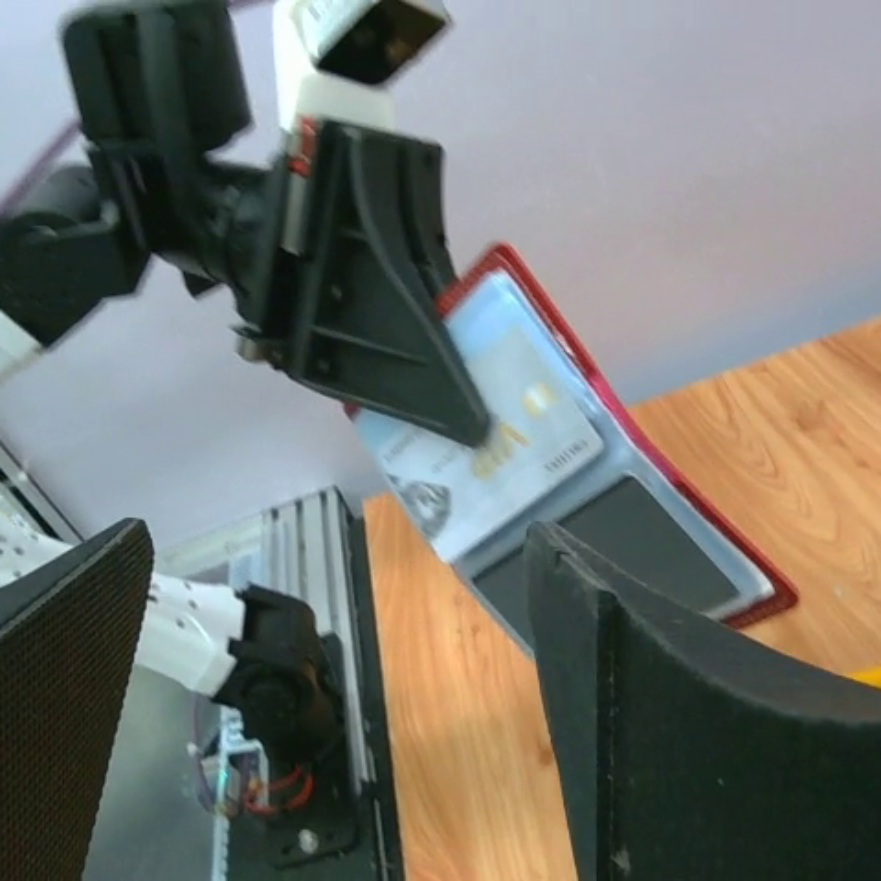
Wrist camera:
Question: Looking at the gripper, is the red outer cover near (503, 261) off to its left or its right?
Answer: right

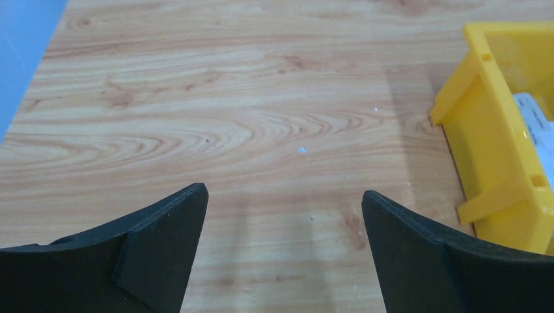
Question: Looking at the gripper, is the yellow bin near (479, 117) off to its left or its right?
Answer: right

